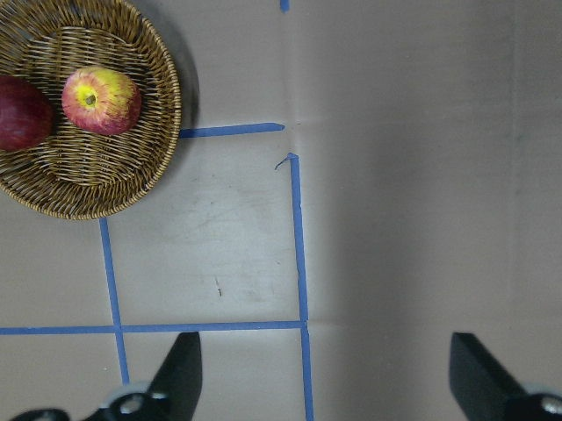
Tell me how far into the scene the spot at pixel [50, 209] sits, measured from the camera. About 0.457 m.
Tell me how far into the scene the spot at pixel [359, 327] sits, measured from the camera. About 0.497 m.
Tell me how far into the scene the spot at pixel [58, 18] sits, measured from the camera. About 0.444 m.
